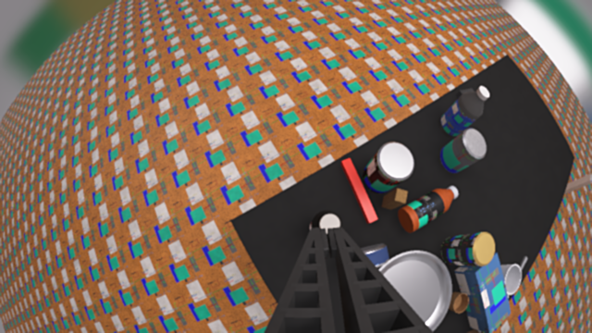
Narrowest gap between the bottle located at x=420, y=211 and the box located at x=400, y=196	1.0 centimeters
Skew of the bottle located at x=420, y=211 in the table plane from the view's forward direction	72°
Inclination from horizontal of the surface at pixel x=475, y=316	90°
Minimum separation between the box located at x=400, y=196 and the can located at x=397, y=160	0.6 centimeters
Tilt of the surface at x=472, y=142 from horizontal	1°
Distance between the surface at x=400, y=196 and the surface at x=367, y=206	7.6 centimeters
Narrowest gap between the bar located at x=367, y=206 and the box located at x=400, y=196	2.5 centimeters
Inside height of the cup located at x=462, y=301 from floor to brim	2.6 centimeters
